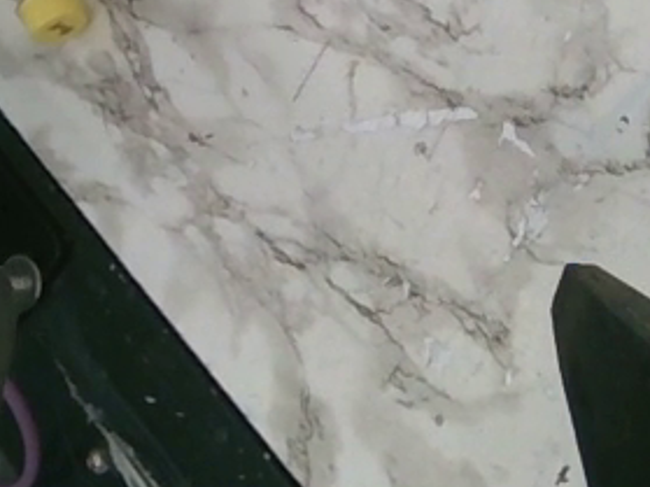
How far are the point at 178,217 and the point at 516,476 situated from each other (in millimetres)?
196

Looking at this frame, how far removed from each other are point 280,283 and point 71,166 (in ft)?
0.465

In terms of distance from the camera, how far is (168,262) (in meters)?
0.488

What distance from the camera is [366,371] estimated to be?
1.420 ft

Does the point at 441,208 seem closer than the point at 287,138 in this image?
Yes

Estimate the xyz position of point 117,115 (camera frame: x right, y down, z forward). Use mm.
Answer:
(-104, -65, 504)

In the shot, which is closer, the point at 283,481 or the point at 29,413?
the point at 283,481

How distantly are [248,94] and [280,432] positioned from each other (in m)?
0.153

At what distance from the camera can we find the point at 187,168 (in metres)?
0.482

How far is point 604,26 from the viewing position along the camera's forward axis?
377mm

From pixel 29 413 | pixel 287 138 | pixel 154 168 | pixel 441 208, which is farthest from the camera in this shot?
pixel 29 413

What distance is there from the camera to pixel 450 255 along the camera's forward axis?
41.1 centimetres

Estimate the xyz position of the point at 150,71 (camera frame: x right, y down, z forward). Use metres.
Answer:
(-0.086, -0.085, 0.493)

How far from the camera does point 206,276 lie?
0.476m

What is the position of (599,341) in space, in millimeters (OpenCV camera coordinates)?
(34, 12, 128)

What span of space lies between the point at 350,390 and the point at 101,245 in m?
0.157

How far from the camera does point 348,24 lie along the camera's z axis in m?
0.435

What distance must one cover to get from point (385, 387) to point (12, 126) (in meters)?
0.257

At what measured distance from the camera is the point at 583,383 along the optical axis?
0.443ft

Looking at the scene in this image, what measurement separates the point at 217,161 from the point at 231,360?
0.091 metres

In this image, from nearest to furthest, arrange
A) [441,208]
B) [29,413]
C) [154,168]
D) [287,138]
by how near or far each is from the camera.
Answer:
[441,208] < [287,138] < [154,168] < [29,413]

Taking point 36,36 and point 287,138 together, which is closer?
point 287,138

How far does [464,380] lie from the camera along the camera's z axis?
0.409m
